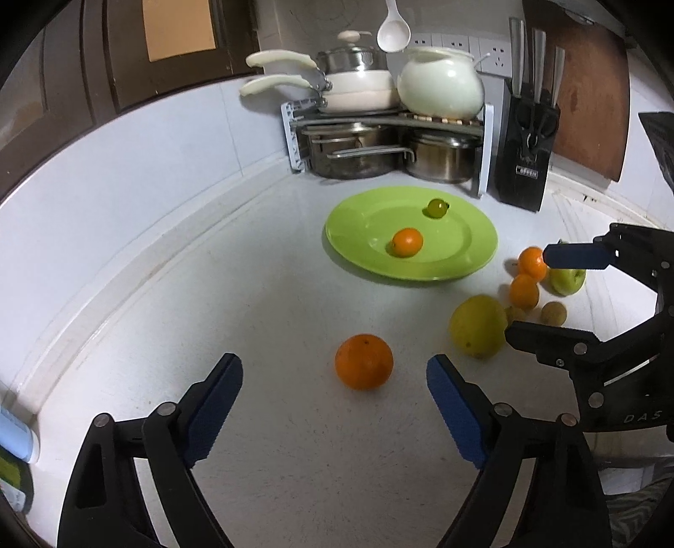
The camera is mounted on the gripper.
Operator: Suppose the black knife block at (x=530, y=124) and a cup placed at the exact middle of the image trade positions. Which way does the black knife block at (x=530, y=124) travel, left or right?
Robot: Left
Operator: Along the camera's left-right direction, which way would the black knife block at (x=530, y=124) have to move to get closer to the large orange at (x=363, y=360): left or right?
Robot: Left
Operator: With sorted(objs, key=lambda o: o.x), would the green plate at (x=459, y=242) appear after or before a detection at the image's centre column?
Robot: After
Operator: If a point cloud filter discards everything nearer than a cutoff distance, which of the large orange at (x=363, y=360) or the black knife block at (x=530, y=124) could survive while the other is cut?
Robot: The black knife block
